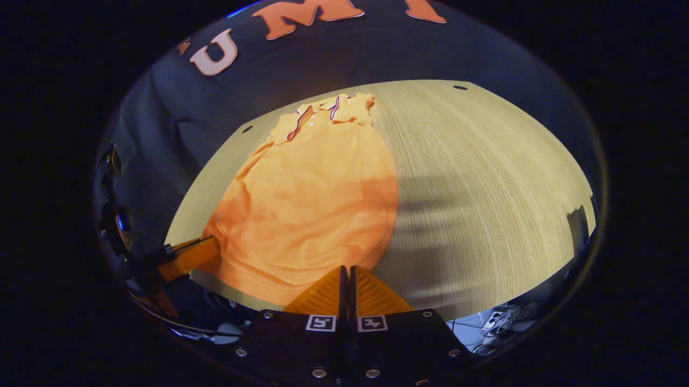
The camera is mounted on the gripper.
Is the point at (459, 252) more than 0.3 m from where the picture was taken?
no

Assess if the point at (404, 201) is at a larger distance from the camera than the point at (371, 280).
yes

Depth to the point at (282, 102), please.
0.619 m

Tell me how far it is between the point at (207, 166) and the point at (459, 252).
0.734 m

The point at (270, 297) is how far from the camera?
0.142 m

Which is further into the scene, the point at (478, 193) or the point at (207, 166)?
the point at (207, 166)

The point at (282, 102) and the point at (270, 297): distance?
0.790 m

